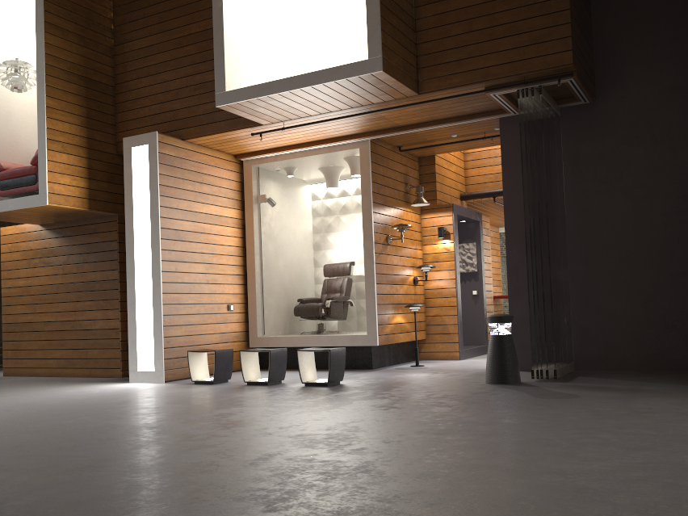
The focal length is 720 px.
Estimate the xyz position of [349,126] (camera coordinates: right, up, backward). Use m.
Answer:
(0.06, 1.63, -8.90)

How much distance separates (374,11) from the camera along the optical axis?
22.9ft

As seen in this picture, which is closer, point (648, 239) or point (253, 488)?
point (253, 488)

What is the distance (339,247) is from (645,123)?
5.01 metres

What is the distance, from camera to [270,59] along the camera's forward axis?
339 inches

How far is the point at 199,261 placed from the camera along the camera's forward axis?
9332mm

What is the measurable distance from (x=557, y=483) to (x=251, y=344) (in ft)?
24.2

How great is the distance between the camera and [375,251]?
9349 mm

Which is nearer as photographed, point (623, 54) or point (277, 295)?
point (623, 54)

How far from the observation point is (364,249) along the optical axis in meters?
9.35

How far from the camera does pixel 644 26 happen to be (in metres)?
8.04

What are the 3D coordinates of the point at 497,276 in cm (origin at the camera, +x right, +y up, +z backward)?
(337, -41, -1576)

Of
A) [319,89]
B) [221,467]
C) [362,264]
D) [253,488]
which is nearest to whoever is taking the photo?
[253,488]

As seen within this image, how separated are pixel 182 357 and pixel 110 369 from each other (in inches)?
54.7

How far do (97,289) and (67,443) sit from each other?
5.61 m

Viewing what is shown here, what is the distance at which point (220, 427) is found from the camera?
16.3 ft

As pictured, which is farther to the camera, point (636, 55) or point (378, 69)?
point (636, 55)

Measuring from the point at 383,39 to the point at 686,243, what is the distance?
12.7 ft

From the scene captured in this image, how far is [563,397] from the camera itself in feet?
19.3

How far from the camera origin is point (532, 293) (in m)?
7.42

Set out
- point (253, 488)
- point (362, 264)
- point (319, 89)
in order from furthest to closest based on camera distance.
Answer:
1. point (362, 264)
2. point (319, 89)
3. point (253, 488)

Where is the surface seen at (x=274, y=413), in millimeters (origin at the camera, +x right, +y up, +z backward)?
(-545, -1223, -5596)

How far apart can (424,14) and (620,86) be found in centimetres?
236
